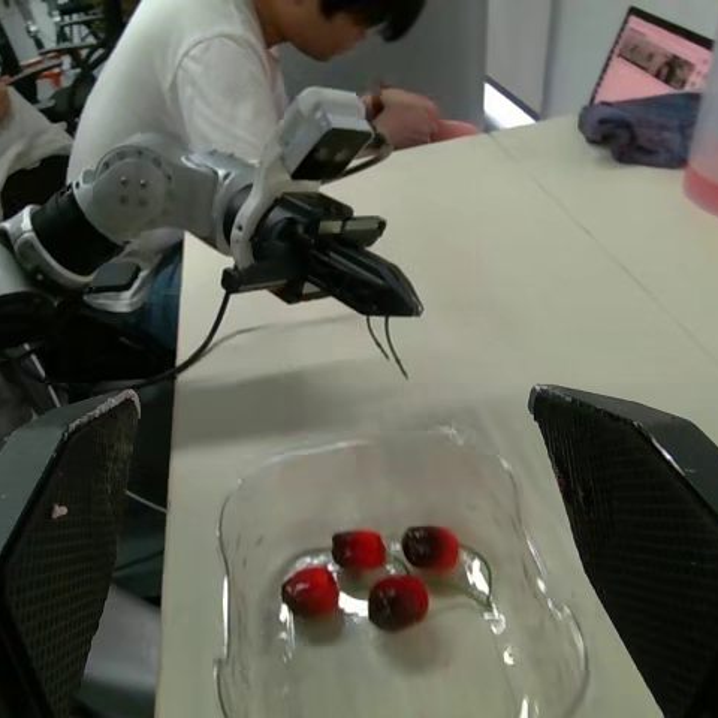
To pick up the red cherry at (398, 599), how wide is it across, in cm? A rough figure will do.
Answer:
3 cm.
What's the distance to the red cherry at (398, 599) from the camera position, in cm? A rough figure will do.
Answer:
30 cm.
